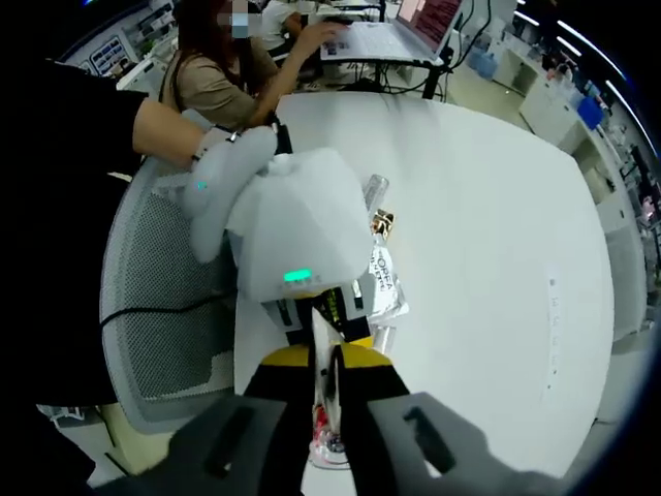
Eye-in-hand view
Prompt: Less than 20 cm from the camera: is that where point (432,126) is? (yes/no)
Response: no

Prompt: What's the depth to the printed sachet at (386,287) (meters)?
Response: 0.280 m

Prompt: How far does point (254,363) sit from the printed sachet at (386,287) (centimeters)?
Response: 20.9 cm

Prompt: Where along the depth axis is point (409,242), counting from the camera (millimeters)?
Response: 303 mm

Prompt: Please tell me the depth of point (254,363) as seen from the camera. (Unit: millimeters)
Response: 256 mm

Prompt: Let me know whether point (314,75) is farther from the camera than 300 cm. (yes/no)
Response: no

